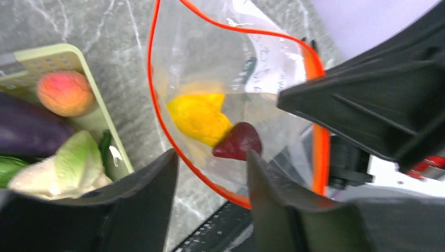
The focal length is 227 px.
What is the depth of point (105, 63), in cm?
36.2
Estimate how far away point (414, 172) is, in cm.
12.8
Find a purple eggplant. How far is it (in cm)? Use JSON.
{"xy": [27, 131], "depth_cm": 26.6}
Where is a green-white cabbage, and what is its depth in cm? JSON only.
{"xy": [68, 168], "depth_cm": 25.7}
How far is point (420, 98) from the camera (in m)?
0.122
